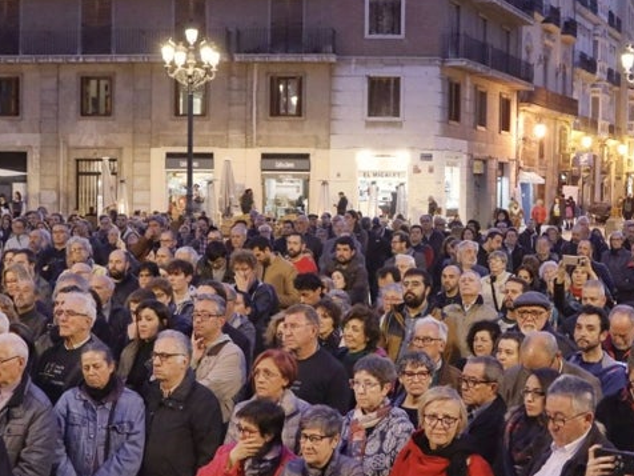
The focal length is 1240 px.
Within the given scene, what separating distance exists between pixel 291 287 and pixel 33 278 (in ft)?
8.65

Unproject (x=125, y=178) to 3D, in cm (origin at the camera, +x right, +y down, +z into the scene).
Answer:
(-582, -182, 3792)

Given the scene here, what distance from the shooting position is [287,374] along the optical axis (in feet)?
19.5

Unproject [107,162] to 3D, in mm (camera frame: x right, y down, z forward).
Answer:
(-6231, -2256, 37024)

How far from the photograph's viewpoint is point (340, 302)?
8.33 metres

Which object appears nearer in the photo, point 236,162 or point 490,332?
point 490,332

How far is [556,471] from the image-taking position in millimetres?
4852

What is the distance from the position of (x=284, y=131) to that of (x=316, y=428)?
32.5 m

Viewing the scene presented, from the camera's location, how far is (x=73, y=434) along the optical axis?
6243 millimetres

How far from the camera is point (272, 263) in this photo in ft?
38.5

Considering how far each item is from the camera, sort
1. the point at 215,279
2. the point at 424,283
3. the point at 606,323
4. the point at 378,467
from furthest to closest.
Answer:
the point at 215,279 → the point at 424,283 → the point at 606,323 → the point at 378,467

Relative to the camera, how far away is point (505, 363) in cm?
675

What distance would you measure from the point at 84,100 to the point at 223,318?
32.1m

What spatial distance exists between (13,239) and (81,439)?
380 inches

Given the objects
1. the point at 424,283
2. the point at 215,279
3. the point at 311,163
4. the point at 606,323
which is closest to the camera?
the point at 606,323

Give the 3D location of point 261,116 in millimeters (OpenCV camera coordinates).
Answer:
(-1672, -3672, 37658)

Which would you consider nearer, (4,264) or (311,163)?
(4,264)

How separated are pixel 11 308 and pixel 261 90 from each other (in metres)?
29.8

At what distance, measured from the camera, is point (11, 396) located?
5.88 meters

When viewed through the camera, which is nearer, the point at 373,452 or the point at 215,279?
the point at 373,452

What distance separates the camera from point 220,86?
3769cm

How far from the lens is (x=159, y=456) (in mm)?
6289

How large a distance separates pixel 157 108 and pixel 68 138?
2907 millimetres
